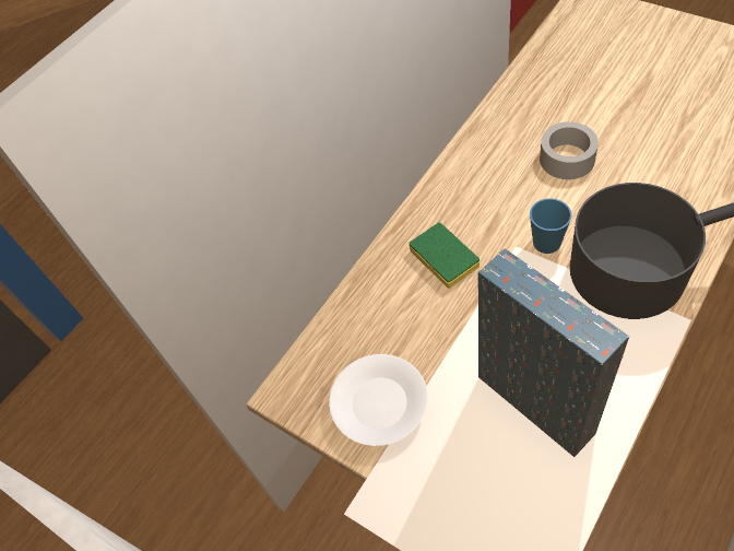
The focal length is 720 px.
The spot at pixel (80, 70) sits 2.8 feet from the camera.
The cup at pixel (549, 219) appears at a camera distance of 4.2 feet.
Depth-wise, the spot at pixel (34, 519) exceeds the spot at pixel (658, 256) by 2.7 feet.
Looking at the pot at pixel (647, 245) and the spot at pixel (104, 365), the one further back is the spot at pixel (104, 365).
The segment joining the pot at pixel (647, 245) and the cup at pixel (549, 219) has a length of 0.6 feet.
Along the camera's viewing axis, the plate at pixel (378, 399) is 3.8 feet out.
